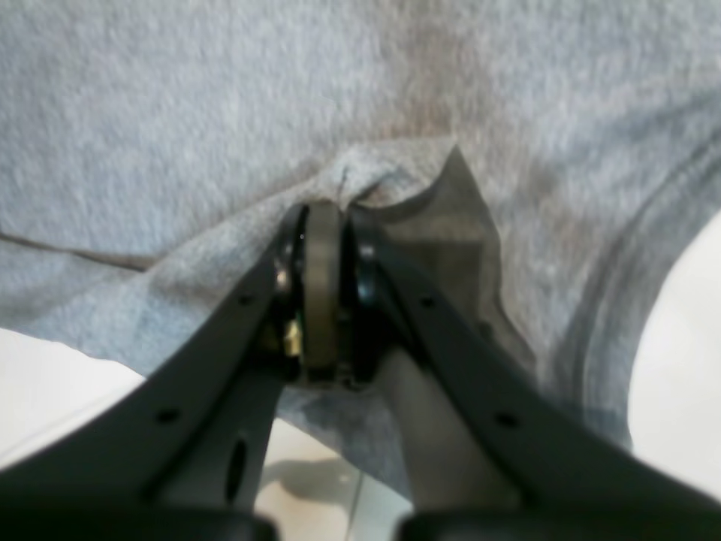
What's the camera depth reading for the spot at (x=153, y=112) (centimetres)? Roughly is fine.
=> around 20 centimeters
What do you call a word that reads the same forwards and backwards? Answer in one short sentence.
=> It is called a palindrome.
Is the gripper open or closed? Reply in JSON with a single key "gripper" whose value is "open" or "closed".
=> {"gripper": "closed"}
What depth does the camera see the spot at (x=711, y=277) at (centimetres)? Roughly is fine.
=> around 17 centimeters
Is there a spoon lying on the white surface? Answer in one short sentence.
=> No, there is no spoon on the white surface.
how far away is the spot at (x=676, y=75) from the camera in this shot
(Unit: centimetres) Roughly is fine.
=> around 15 centimeters
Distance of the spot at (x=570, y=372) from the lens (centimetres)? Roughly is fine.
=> around 18 centimeters
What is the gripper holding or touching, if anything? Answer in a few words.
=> A piece of grey fabric.
